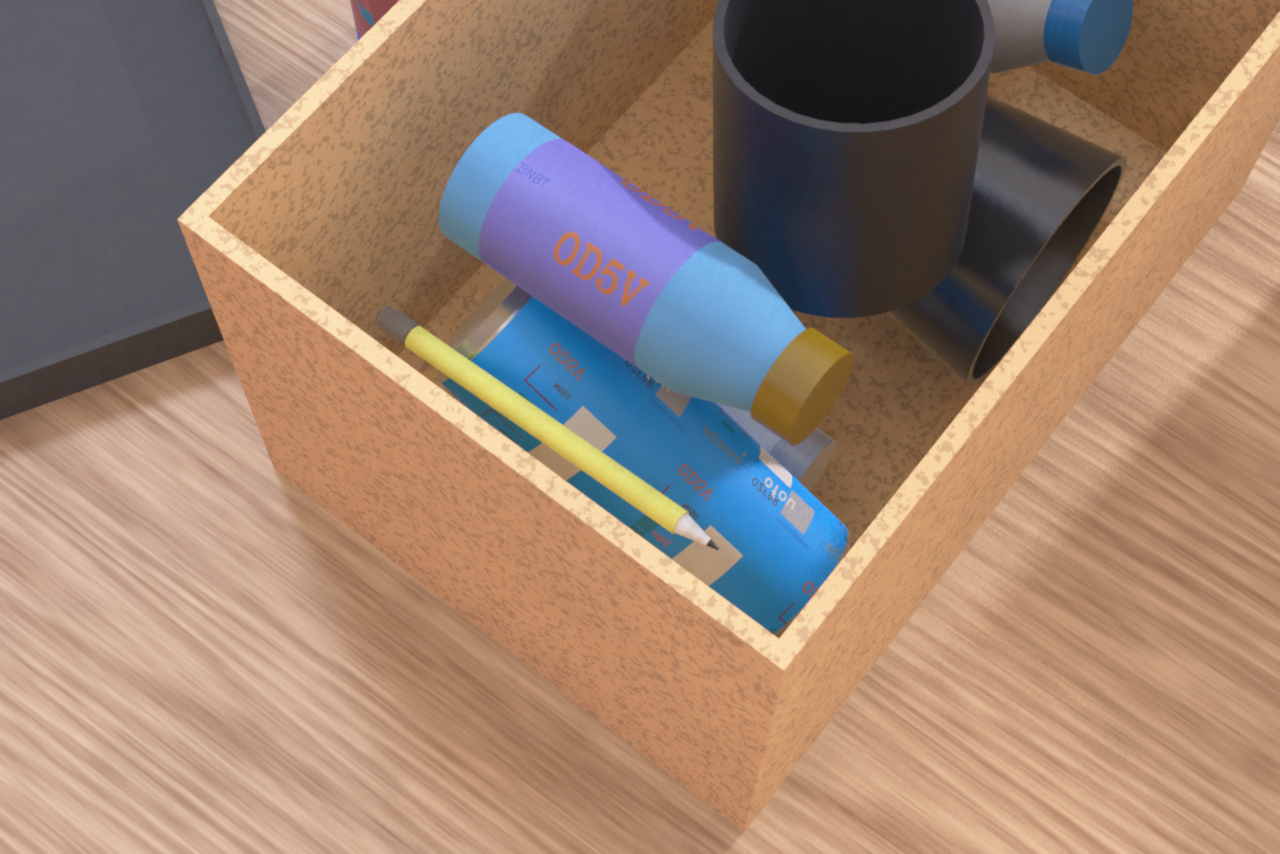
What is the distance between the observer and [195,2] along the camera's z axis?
2.546ft

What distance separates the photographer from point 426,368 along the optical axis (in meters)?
0.715

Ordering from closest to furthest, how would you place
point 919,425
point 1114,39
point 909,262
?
point 909,262 < point 1114,39 < point 919,425

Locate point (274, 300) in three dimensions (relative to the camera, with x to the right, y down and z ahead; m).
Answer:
(-0.096, -0.033, 0.545)

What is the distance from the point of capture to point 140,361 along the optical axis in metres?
0.712

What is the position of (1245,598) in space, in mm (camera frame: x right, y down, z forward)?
(201, 57, 687)

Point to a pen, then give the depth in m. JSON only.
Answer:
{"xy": [541, 425], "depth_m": 0.588}

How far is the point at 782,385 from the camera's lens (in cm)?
55.1

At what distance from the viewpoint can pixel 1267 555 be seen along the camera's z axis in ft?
2.273

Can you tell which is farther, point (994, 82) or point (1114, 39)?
point (994, 82)

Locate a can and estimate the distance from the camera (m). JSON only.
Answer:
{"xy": [661, 449], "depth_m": 0.611}

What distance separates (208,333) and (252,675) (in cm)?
12.3

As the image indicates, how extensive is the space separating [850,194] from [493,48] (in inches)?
5.08

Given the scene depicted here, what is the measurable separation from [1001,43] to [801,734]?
22.5cm

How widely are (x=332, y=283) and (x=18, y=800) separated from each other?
0.632ft

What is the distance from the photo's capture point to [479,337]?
1.974 ft

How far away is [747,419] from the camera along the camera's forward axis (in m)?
0.663

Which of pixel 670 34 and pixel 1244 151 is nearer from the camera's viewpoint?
pixel 1244 151

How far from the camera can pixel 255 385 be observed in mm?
629
